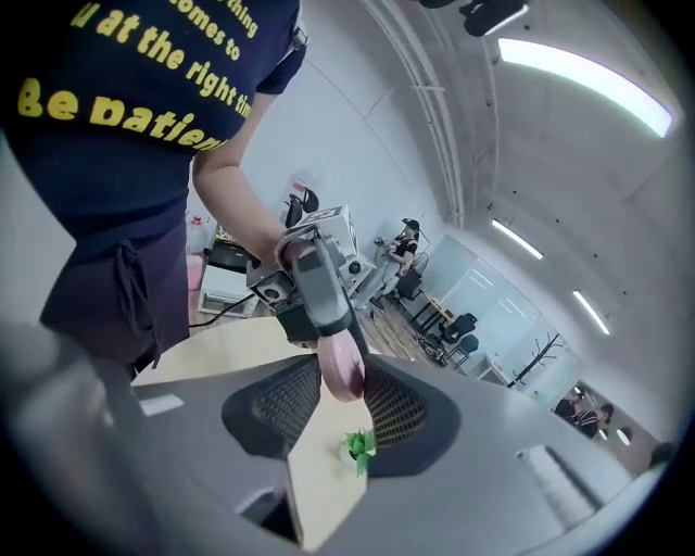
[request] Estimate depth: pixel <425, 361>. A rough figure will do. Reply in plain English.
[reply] Pixel <425, 361> lies at roughly 2.6m from the camera.
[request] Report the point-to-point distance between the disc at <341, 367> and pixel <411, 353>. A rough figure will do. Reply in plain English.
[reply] The actual distance between the disc at <341, 367> and pixel <411, 353> is close to 2.9m.
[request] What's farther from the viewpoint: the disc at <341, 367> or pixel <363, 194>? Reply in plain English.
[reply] Looking at the disc at <341, 367> and pixel <363, 194>, the one further back is pixel <363, 194>.
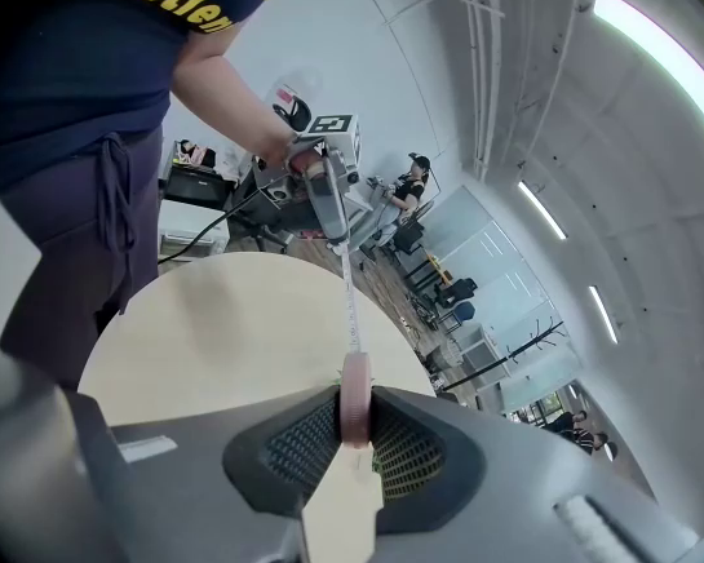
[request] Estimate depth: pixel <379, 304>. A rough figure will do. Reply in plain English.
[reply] Pixel <379, 304> lies at roughly 2.6m from the camera.
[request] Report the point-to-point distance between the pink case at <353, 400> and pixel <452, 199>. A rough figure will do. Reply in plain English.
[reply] The actual distance between the pink case at <353, 400> and pixel <452, 199> is close to 5.0m.
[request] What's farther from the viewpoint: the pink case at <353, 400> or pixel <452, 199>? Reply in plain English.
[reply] Looking at the pink case at <353, 400> and pixel <452, 199>, the one further back is pixel <452, 199>.
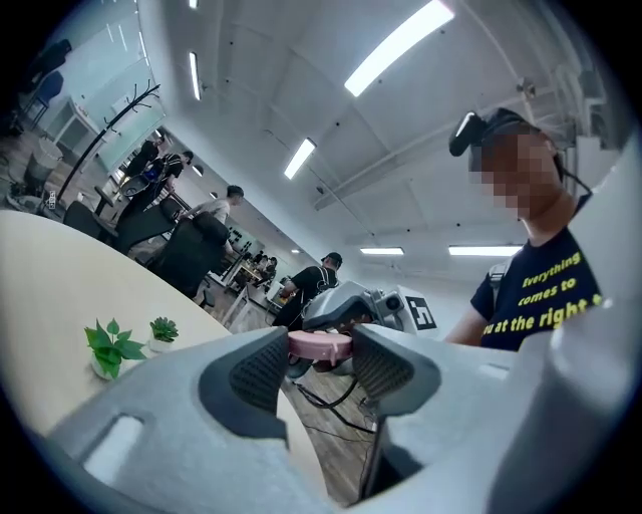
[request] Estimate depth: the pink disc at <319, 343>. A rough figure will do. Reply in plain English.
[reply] The pink disc at <319, 343> lies at roughly 0.1m from the camera.
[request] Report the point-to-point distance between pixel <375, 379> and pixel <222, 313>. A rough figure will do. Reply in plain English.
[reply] The actual distance between pixel <375, 379> and pixel <222, 313> is close to 2.9m.
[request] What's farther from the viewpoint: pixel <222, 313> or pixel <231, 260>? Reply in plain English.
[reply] Looking at pixel <222, 313> and pixel <231, 260>, the one further back is pixel <231, 260>.
